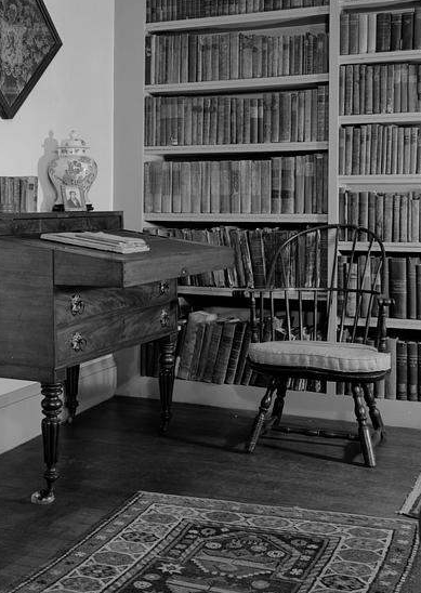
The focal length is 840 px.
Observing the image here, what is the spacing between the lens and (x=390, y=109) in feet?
13.6

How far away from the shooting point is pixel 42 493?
308 centimetres

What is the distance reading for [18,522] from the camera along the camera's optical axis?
9.48 ft

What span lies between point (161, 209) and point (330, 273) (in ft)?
3.27

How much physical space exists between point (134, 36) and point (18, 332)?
2212mm

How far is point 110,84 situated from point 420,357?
2201 millimetres

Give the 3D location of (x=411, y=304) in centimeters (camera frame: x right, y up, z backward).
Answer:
(98, -4, -417)

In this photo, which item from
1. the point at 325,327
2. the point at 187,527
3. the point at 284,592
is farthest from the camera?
the point at 325,327

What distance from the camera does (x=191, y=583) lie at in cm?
244

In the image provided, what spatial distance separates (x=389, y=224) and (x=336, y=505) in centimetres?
163

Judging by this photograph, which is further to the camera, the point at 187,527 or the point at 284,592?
the point at 187,527

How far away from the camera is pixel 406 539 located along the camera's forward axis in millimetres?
2788

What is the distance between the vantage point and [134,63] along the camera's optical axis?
15.0ft

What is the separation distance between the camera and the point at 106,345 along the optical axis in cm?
336

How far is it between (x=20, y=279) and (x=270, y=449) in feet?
4.67

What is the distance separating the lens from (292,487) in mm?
3274

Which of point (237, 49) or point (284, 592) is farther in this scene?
point (237, 49)

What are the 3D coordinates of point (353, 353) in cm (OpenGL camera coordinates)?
(58, -23, -349)

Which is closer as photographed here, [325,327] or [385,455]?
[385,455]

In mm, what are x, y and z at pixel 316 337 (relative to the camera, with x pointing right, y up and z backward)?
(541, -206, -4346)

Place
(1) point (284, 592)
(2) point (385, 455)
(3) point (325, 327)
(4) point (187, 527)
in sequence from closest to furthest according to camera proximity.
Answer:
(1) point (284, 592), (4) point (187, 527), (2) point (385, 455), (3) point (325, 327)

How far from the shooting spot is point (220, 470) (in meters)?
3.48

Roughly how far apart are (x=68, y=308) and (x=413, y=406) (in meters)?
1.93
